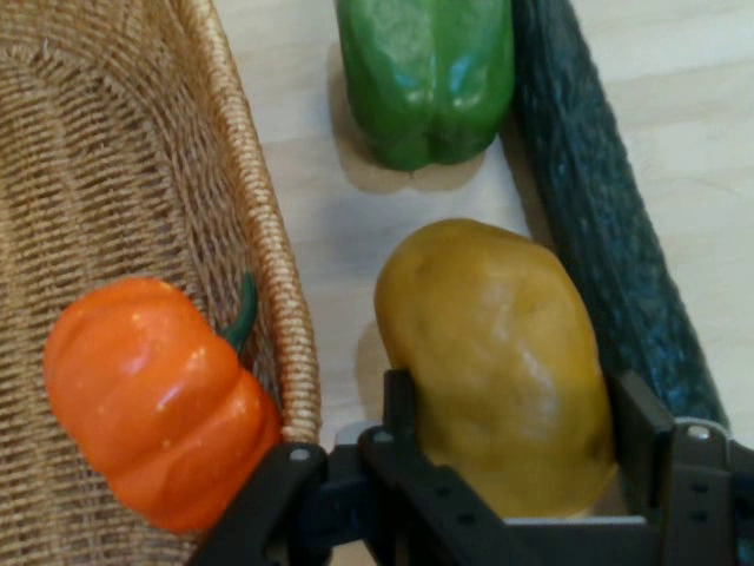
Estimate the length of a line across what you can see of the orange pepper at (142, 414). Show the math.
Physical size ~ 5.1 cm
Edge pixels: (86, 459), (229, 346)
Size in pixels = sqrt((229 - 86)**2 + (459 - 346)**2) = 182 px
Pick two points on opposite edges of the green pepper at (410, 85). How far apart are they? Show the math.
Physical size ~ 6.4 cm
Edge pixels: (346, 85), (513, 85)
Size in pixels = 513 - 346 = 167 px
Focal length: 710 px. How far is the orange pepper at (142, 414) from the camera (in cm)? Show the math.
Depth = focal length * physical size / size in pixels = 710 * 5.1 / 182 = 19.9 cm
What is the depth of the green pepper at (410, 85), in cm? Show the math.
Depth = focal length * physical size / size in pixels = 710 * 6.4 / 167 = 27.2 cm
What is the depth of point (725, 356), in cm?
27.5
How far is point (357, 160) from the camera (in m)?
0.31
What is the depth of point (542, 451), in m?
0.17
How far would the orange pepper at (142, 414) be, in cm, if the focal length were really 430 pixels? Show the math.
Depth = focal length * physical size / size in pixels = 430 * 5.1 / 182 = 12.0 cm
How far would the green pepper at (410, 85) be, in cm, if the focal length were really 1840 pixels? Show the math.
Depth = focal length * physical size / size in pixels = 1840 * 6.4 / 167 = 70.5 cm
